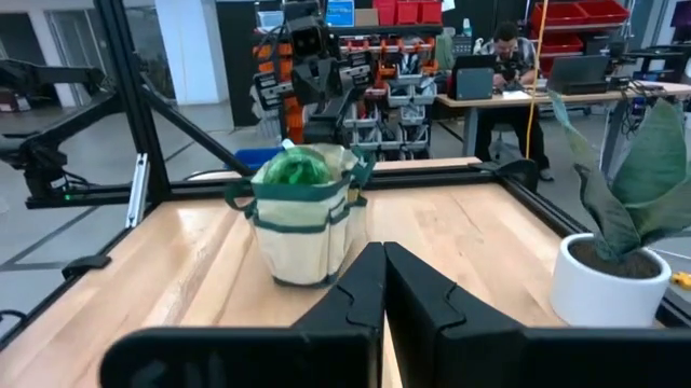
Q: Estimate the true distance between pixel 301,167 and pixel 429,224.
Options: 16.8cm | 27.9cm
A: 27.9cm
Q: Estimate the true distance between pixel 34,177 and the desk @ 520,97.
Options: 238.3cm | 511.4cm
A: 238.3cm
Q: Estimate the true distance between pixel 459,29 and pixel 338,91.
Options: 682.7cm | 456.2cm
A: 456.2cm
